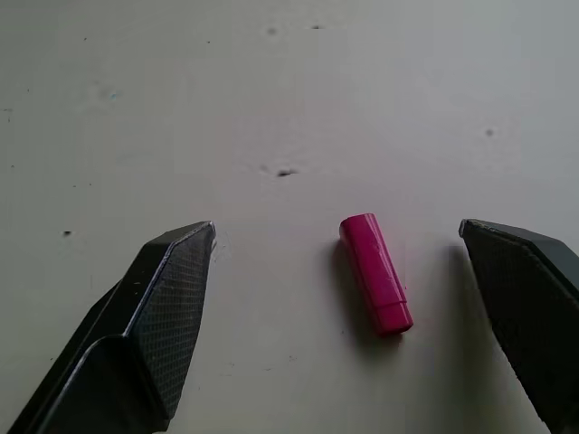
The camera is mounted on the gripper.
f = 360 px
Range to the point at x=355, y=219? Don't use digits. Four inches.
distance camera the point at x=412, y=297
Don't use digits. Four inches.
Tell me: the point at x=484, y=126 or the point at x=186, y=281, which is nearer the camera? The point at x=186, y=281.
